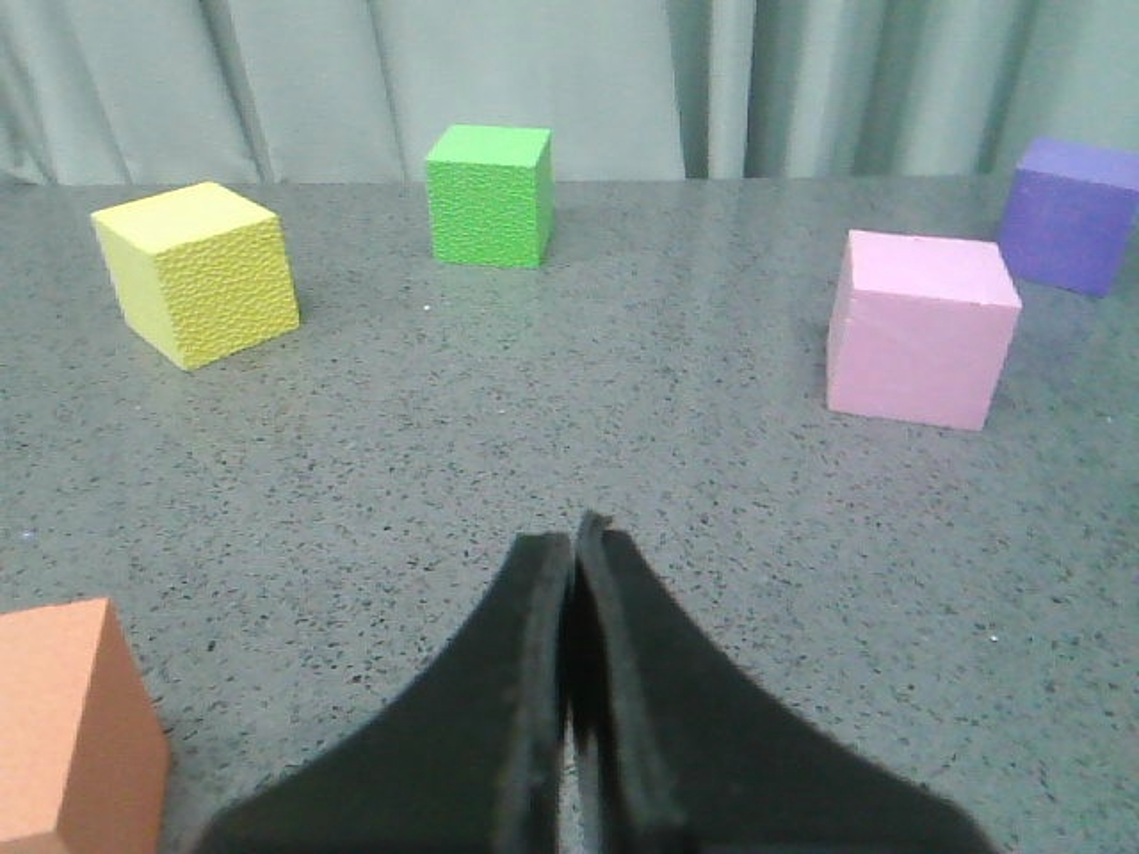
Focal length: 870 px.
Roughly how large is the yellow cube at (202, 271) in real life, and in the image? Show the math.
Actual span ≈ 8.4 cm
Endpoints: (118, 298), (283, 246)
Span in pixels = √((283 - 118)² + (298 - 246)²) = 173 px
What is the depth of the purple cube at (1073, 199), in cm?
46.9
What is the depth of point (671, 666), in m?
0.082
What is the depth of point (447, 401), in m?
0.384
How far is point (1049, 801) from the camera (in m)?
0.231
